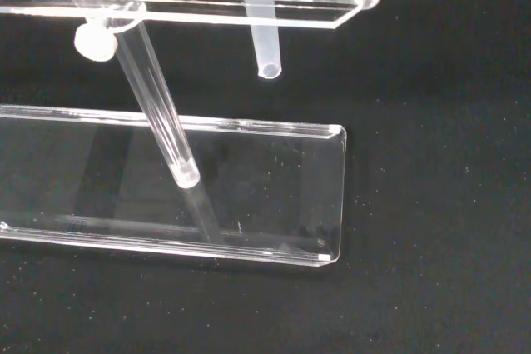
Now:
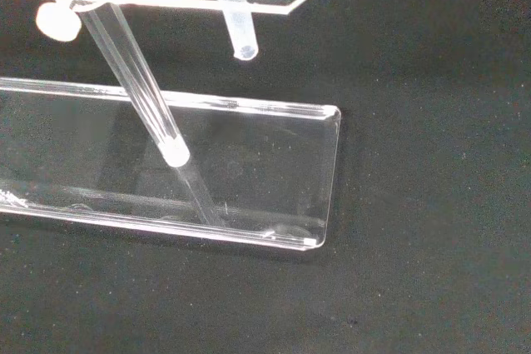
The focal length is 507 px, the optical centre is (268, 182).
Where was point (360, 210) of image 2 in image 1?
[371, 225]
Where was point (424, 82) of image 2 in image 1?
[422, 101]
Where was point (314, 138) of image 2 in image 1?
[320, 157]
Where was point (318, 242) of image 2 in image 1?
[332, 258]
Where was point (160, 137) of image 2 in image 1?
[173, 159]
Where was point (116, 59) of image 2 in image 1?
[138, 80]
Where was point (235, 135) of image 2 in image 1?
[242, 156]
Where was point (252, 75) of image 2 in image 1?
[256, 98]
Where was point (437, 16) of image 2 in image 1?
[430, 39]
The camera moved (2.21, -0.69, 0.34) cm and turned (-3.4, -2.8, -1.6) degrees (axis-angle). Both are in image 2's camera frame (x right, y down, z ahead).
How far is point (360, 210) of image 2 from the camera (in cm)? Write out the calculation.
Same point in image 1: (371, 225)
Lens distortion: small
With the camera's turn undone = (371, 225) rotated by (3.4, 2.8, 1.6) degrees = (396, 198)
Parallax in x = 396 - 360 = 36 px
Pixels from centre = 396 - 268 = 128 px
Depth = (focal length · move right - pixels from centre · move ahead) / parallax = (507 · 2.21 - 128 · 0.34) / 36 = (1120.47 - 43.52) / 36 = 1076.95 / 36 = 29.9 cm
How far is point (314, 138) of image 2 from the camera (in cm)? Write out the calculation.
Same point in image 1: (320, 157)
Lens distortion: small
With the camera's turn undone = (320, 157) rotated by (3.4, 2.8, 1.6) degrees = (347, 128)
Parallax in x = 347 - 314 = 33 px
Pixels from centre = 347 - 268 = 79 px
Depth = (focal length · move right - pixels from centre · move ahead) / parallax = (507 · 2.21 - 79 · 0.34) / 33 = (1120.47 - 26.86) / 33 = 1093.61 / 33 = 33.1 cm
